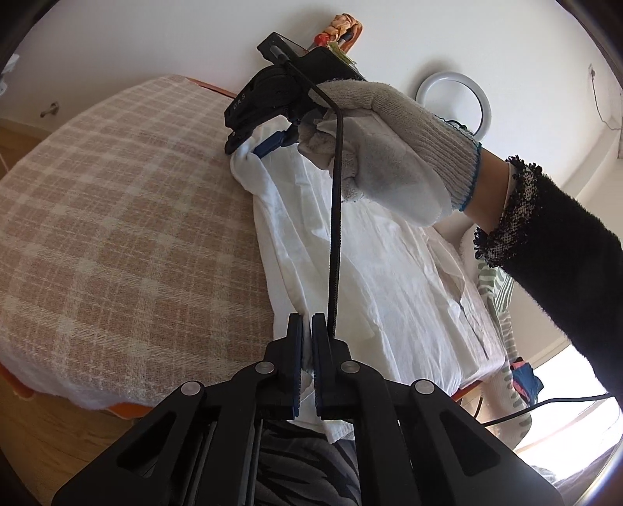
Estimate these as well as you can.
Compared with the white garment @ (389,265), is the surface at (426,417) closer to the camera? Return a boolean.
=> true
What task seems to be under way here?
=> Folding or arranging a white cloth
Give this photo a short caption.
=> Gripper handling white cloth on checked cover
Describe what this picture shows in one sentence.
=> A black gripper and a gloved hand with a black device are over a white cloth lying on a brown-and-white checked cover, with a white wall and a ring-shaped object in the background.
